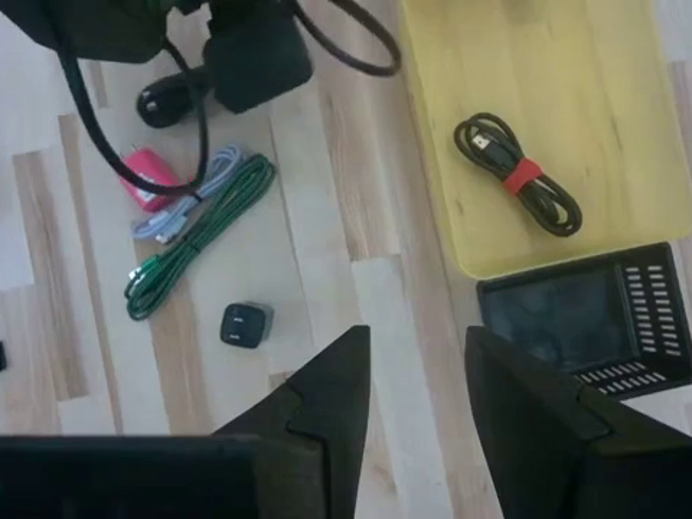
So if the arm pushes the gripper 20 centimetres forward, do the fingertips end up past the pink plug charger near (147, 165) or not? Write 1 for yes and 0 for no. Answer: 0
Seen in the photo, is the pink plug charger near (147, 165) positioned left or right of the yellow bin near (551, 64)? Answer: left
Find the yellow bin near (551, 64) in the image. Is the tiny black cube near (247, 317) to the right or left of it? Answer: left
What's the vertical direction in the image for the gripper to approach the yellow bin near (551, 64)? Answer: up
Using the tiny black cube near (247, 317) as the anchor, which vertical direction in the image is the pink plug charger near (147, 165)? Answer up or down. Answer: up
